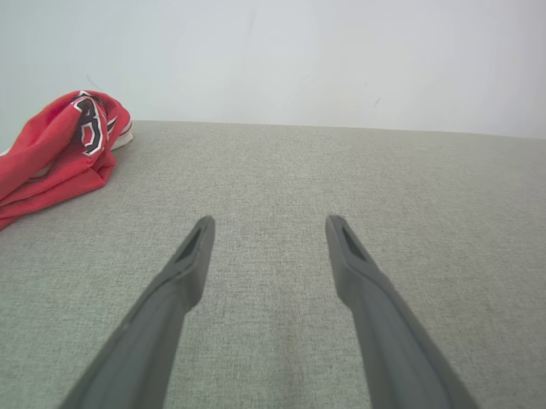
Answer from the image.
Looking at this photo, what's the depth of the spot at pixel (x=219, y=214) in m?
0.23 metres

Which is farther out, the spot at pixel (x=109, y=167) or the crumpled jersey located at (x=16, y=176)?
The spot at pixel (x=109, y=167)

Guess how far the spot at pixel (x=268, y=349) is from the lens. Answer in m.
0.15 metres

